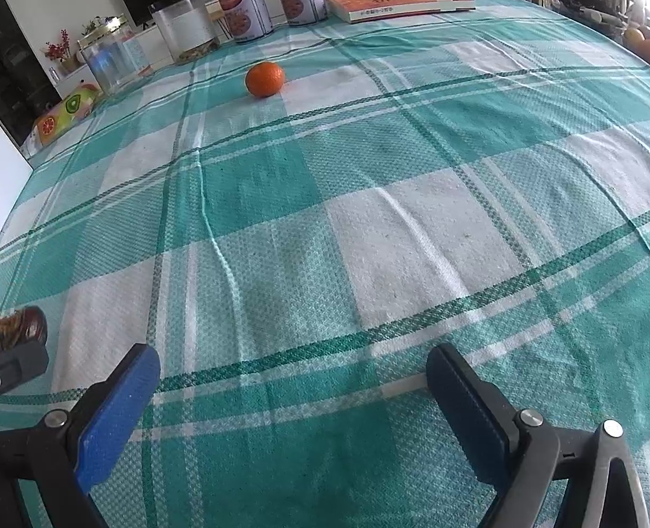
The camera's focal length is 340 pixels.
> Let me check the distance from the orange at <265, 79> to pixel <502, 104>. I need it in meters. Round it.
approx 0.20m
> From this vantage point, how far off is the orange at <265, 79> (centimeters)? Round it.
I'd estimate 26cm.
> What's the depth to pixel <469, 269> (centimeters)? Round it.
The depth is 14cm.
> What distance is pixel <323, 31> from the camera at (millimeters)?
I'd estimate 370mm.
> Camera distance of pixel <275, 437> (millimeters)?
Depth: 111mm.
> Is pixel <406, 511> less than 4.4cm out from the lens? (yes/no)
no
